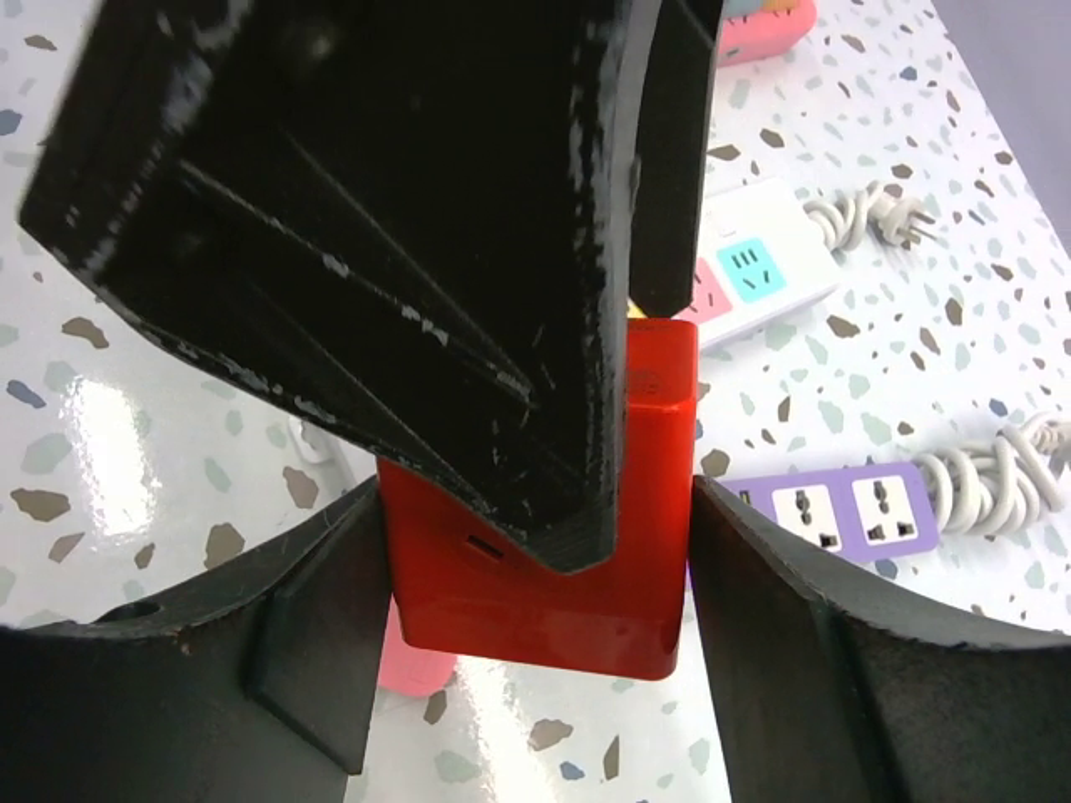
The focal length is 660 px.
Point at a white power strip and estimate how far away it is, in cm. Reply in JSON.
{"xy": [763, 266], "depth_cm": 36.7}
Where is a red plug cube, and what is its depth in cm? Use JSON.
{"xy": [474, 594], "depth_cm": 12.8}
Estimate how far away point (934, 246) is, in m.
0.466
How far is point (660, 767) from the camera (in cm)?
30.1
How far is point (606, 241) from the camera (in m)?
0.065
